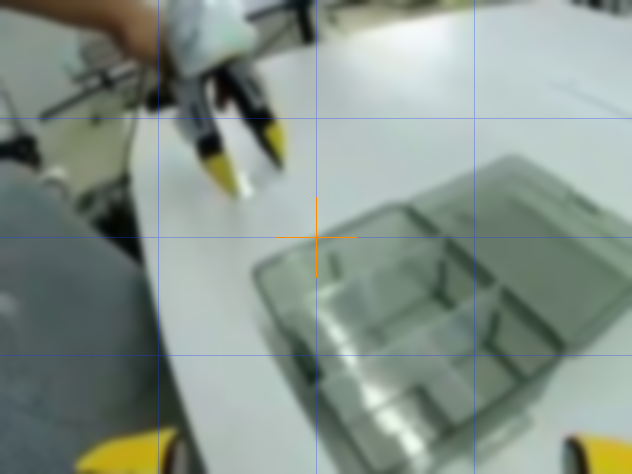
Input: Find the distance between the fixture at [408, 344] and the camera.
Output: 214 millimetres.
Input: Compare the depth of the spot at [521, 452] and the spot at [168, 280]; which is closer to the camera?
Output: The spot at [521, 452].
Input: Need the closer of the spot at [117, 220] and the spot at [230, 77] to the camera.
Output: The spot at [230, 77].
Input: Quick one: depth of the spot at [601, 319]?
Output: 209 millimetres.
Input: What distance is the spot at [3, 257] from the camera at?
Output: 263 millimetres.
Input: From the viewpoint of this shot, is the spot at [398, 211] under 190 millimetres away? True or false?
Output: False.
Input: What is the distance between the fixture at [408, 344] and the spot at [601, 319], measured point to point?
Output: 116 millimetres.
